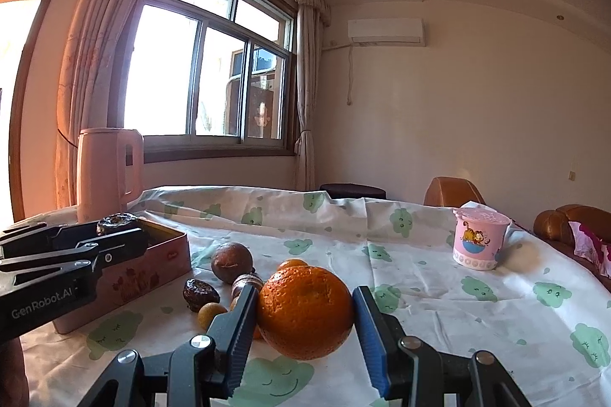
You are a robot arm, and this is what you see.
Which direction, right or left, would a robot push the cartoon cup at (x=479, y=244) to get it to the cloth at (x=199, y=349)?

Left

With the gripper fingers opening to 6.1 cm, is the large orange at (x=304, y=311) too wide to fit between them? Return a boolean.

False

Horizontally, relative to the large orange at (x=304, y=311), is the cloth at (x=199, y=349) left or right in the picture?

Left

